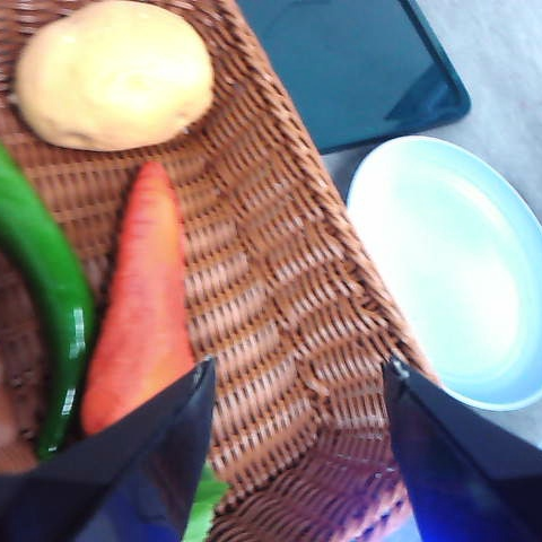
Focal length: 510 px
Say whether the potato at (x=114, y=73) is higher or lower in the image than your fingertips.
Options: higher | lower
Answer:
higher
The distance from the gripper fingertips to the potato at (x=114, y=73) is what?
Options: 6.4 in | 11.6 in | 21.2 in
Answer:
6.4 in
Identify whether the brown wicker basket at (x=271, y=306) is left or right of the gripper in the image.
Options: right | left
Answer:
left
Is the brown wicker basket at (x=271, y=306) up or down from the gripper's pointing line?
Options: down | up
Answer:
down
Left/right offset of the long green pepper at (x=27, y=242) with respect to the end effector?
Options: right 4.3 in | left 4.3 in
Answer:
left 4.3 in
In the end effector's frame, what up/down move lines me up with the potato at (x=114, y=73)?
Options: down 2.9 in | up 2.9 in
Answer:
up 2.9 in
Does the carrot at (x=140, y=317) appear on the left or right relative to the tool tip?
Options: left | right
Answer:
left
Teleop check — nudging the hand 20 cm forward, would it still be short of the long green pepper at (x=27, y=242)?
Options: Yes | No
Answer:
No
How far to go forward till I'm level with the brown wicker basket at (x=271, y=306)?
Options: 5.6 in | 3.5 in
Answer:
5.6 in
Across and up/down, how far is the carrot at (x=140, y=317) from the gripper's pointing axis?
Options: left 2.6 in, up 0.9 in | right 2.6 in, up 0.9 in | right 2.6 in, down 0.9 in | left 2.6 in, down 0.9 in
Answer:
left 2.6 in, down 0.9 in
